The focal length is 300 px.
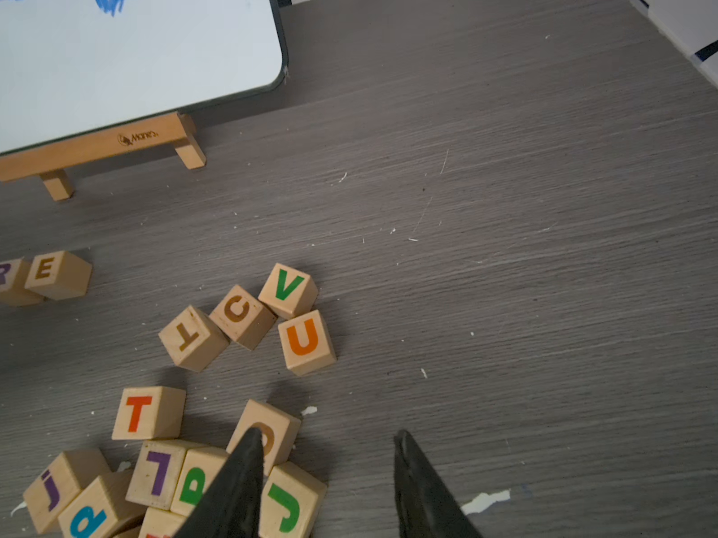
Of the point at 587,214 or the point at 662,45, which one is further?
the point at 662,45

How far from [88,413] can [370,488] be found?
0.716 feet

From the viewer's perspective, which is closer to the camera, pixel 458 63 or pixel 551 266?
pixel 551 266

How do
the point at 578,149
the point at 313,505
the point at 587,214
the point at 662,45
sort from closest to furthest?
the point at 313,505 → the point at 587,214 → the point at 578,149 → the point at 662,45

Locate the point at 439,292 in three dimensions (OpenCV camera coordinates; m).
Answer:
(0.057, 0.016, 0.222)

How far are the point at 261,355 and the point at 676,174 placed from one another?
0.332 m

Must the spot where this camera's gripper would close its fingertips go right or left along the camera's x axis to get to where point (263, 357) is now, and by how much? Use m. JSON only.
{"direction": "left", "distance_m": 0.065}

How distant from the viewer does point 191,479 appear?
0.163 m

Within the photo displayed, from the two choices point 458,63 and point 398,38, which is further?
point 398,38

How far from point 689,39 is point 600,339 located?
0.295 m

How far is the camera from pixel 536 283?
0.218 m

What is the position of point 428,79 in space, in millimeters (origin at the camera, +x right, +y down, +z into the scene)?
(70, -182, 316)

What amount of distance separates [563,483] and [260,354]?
197 millimetres

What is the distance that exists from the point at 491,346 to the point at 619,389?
71 millimetres

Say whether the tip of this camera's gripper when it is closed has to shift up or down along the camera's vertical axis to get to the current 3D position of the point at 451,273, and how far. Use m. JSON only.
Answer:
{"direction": "up", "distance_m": 0.048}

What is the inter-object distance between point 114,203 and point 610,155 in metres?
0.461

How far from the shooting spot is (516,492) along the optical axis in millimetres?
172

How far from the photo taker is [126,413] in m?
0.184

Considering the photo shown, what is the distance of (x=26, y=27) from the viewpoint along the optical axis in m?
0.227

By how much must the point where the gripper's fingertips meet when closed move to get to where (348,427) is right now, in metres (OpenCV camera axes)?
(-0.002, 0.043, 0.097)

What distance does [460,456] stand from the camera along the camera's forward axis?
181 mm

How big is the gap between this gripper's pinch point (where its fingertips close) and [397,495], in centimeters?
2.1

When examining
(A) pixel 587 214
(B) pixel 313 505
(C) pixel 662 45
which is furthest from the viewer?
(C) pixel 662 45

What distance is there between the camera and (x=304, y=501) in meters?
0.151

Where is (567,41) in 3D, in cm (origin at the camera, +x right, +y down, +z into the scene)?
(20.5, -21.0, 31.3)

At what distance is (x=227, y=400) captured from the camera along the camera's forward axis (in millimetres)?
206

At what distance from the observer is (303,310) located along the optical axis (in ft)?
0.688
